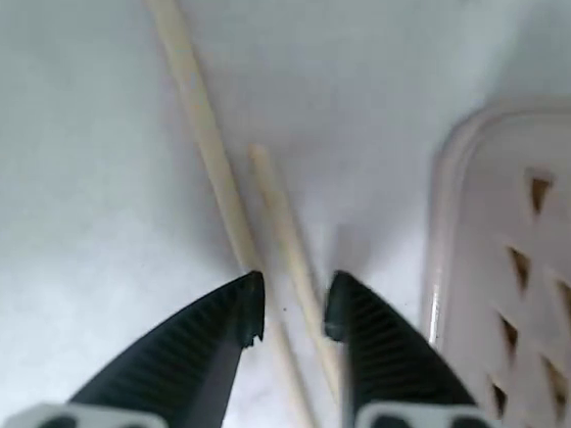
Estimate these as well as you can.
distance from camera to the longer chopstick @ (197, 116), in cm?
12.7 centimeters
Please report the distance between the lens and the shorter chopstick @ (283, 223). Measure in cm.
14.3 centimeters
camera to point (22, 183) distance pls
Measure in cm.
12.4 centimeters
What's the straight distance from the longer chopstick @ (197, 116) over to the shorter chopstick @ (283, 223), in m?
0.041 meters
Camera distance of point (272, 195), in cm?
14.0 centimeters
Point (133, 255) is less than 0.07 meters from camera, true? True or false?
false
